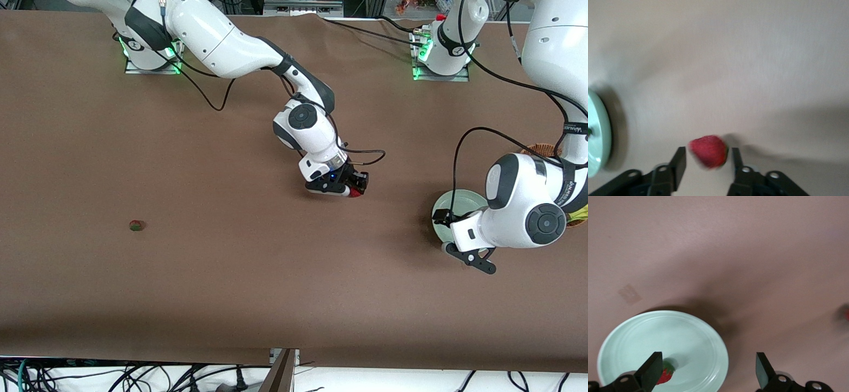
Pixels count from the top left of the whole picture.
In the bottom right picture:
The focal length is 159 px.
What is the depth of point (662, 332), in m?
0.26
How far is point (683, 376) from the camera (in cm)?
28.3
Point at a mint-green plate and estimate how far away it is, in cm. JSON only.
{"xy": [689, 331], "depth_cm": 26.2}
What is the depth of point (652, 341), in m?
0.26
